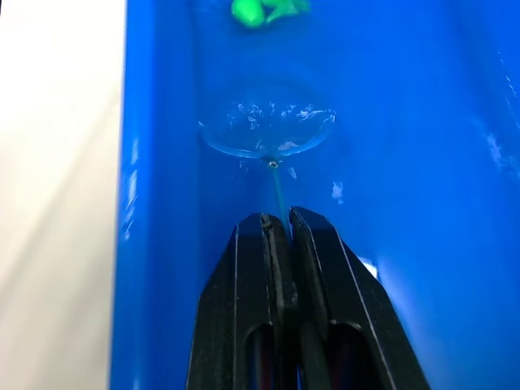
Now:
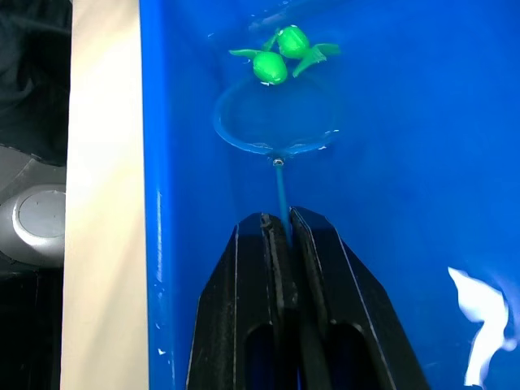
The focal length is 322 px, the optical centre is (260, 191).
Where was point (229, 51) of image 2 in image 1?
out of view
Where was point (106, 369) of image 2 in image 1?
[25, 278]
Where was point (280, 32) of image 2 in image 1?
out of view
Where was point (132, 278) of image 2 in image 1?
[65, 190]
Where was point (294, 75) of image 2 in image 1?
[268, 17]
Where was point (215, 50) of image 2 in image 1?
out of view
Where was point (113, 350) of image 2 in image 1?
[35, 260]
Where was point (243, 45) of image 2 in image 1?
out of view
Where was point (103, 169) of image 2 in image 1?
[41, 73]
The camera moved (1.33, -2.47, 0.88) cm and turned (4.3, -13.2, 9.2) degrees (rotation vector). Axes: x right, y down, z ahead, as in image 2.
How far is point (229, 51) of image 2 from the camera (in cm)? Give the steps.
Same point in image 1: out of view, so can't triangulate
Depth ≈ 18.3 cm
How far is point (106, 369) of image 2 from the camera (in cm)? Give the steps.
Same point in image 1: (25, 278)
Lens distortion: small
With the camera's turn undone = (25, 278) rotated by (-4.3, 13.2, -9.2) degrees = (136, 320)
Parallax in y = 320 − 369 = -49 px
Pixels from centre = 320 − 191 = 129 px
Depth = (focal length × move down − pixels from centre × move ahead) / parallax = (322 × (-2.47) − 129 × 0.88) / (-49) = (-795.34 − 113.52) / (-49) = -908.86 / (-49) = 18.5 cm
